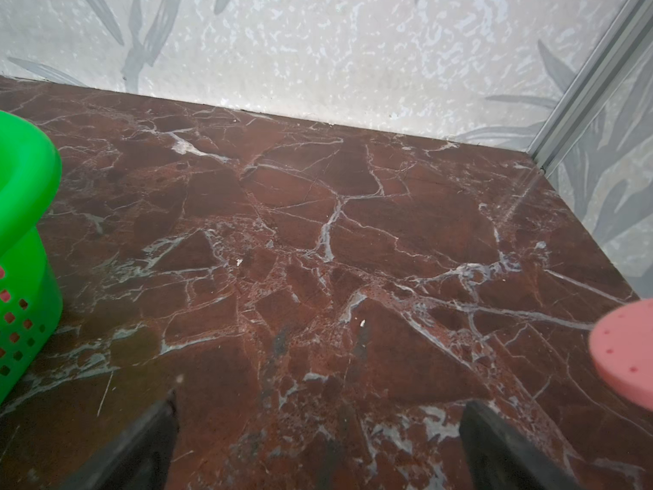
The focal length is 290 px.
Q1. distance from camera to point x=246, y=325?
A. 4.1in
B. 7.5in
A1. B

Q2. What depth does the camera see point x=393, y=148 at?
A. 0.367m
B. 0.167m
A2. A

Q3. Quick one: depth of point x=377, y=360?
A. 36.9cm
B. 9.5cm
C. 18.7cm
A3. C

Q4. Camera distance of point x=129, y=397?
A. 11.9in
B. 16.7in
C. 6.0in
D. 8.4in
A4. C

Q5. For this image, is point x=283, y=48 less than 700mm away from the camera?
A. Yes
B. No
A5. A

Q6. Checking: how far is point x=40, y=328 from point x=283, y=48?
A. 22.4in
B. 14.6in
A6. B

